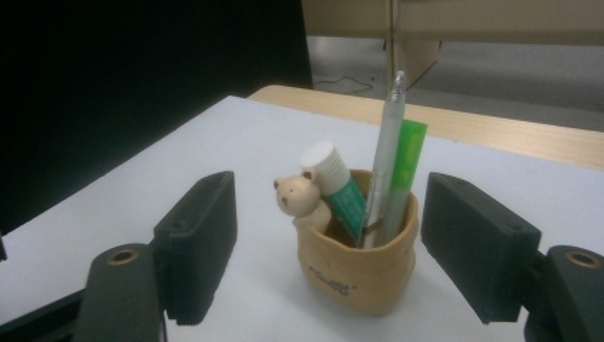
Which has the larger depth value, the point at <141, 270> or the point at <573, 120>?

The point at <573, 120>

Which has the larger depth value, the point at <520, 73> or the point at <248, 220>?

The point at <520, 73>

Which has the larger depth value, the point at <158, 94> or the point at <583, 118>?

The point at <583, 118>

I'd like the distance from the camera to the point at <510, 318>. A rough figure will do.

About 72 millimetres

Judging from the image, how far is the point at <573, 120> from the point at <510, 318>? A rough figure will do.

About 1761 millimetres

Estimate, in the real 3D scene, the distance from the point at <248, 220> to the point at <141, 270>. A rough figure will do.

About 254 millimetres

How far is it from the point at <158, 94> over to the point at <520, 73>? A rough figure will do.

About 1906 millimetres

